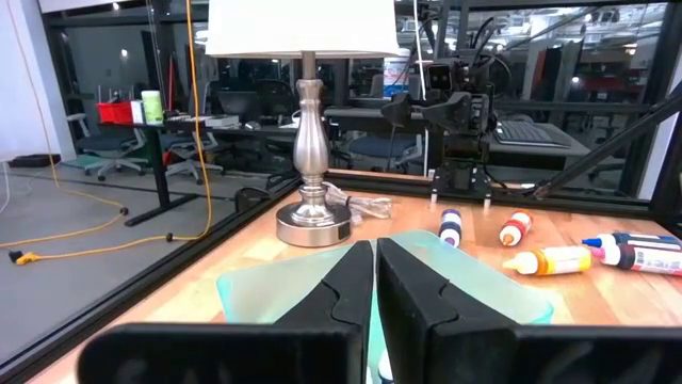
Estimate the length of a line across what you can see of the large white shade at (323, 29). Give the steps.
Real size ~ 26.2 cm
Endpoints: (209, 29), (394, 29)
Size in pixels = 394 - 209 = 185 px
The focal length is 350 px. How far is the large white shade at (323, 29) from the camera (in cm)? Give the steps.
Distance = focal length * real size / size in pixels = 350 * 26.2 / 185 = 49.6 cm
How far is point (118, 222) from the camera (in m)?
2.278
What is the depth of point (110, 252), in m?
1.893
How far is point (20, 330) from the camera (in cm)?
131.9
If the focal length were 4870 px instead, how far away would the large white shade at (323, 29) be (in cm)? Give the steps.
Distance = focal length * real size / size in pixels = 4870 * 26.2 / 185 = 689.7 cm
